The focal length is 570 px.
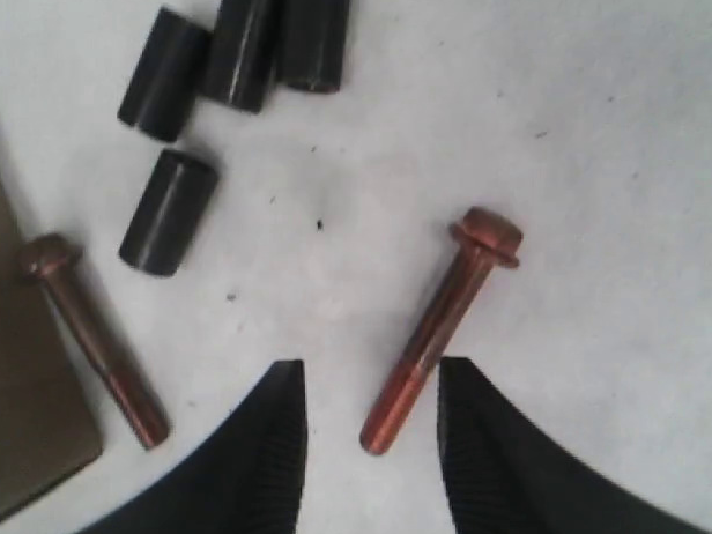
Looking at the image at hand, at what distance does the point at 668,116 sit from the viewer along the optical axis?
0.14 meters

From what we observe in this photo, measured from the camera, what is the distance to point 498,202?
157 mm

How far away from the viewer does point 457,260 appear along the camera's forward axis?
15.2 cm

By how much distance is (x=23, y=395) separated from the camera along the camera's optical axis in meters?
0.18

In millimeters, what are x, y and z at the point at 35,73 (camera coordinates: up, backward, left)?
(64, -188, 105)

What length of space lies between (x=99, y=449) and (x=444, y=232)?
0.14 metres

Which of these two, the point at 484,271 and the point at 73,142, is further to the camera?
the point at 73,142

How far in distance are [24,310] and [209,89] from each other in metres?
0.10

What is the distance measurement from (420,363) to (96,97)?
0.13m

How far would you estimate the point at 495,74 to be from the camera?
153 mm

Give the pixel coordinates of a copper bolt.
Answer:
(437, 333)

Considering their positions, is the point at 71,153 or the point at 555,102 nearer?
the point at 555,102

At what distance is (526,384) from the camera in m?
0.16

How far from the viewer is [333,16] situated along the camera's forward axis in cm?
14.5

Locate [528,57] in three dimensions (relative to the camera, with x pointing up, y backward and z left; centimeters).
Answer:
(5.6, -15.1, -4.6)

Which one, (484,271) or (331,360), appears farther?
(331,360)

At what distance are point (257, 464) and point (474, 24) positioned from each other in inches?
5.00

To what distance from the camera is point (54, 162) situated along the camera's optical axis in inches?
7.47
